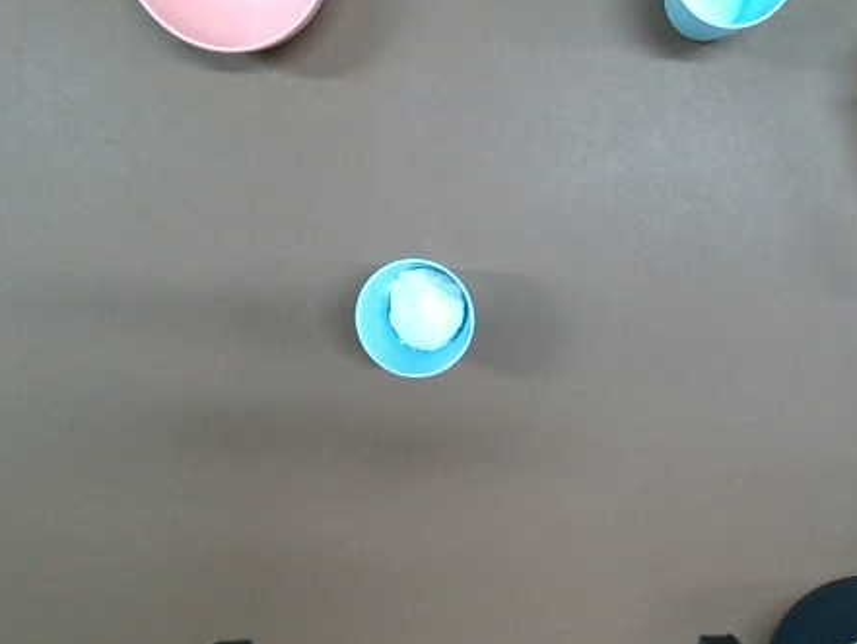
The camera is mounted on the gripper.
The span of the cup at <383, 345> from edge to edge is 8.3 cm.
